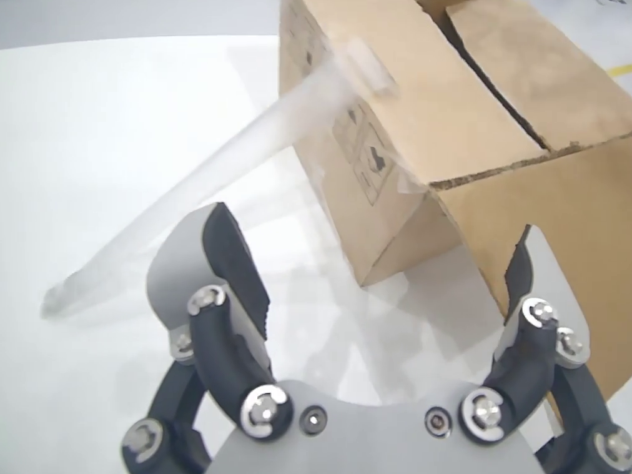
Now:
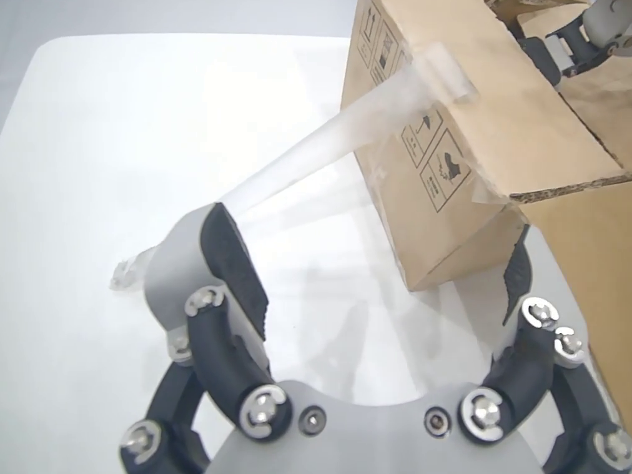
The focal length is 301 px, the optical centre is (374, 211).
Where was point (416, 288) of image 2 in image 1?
[364, 284]
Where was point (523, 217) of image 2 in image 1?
[442, 203]
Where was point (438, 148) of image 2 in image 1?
[364, 143]
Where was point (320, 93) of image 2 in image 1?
[259, 94]
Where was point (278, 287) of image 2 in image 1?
hidden
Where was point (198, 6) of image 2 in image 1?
[132, 9]
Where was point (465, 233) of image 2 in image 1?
[397, 224]
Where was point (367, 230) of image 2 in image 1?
[315, 230]
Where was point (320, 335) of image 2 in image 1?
[271, 340]
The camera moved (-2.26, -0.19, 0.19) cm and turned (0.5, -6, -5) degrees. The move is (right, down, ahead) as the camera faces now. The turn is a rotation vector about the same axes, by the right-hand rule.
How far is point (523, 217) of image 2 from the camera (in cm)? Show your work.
Match in image 1: (442, 203)
Lens distortion: small
Without the rotation = (442, 203) rotated by (-0.5, 6, 5) degrees = (476, 213)
Shift in x = 476 - 523 = -47 px
Pixels from centre = 476 - 374 = 102 px
Depth = (focal length * move right - pixels from centre * move ahead) / shift = (301 * (-2.26) - 102 * 0.19) / (-47) = (-680.26 - 19.38) / (-47) = -699.64 / (-47) = 14.9 cm
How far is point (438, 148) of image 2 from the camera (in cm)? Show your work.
Match in image 1: (364, 143)
Lens distortion: small
Without the rotation = (364, 143) rotated by (-0.5, 6, 5) degrees = (401, 146)
Shift in x = 401 - 438 = -37 px
Pixels from centre = 401 - 374 = 27 px
Depth = (focal length * move right - pixels from centre * move ahead) / shift = (301 * (-2.26) - 27 * 0.19) / (-37) = (-680.26 - 5.13) / (-37) = -685.39 / (-37) = 18.5 cm
